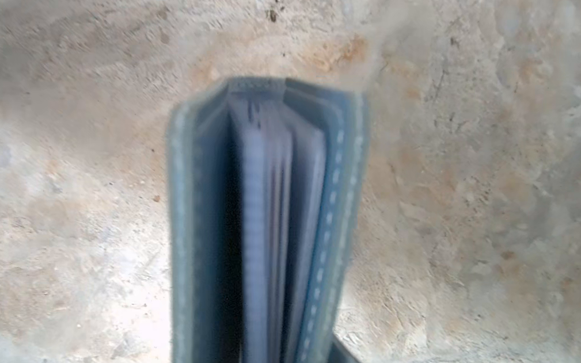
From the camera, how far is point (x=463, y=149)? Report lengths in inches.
Its depth is about 7.6 in.
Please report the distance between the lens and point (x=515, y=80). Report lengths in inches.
Maybe 7.6 in.
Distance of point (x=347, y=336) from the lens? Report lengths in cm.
19.2 cm, roughly.
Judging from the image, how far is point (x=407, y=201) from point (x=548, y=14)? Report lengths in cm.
Estimated: 10.0 cm.
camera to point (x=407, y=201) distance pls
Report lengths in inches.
It's 7.7 in away.
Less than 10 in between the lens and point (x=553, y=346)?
yes
